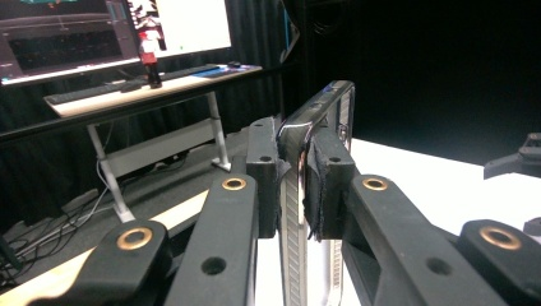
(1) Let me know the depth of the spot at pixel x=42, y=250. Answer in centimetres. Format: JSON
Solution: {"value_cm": 146.2}
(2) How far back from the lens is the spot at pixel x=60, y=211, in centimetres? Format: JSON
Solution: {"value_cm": 176.7}
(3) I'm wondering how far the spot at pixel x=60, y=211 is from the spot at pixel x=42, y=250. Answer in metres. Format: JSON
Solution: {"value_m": 0.365}
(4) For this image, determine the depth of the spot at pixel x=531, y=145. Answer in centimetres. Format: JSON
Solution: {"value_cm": 32.1}
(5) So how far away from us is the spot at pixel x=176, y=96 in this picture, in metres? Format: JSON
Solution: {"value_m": 1.168}
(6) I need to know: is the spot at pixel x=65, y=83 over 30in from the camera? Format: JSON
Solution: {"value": true}
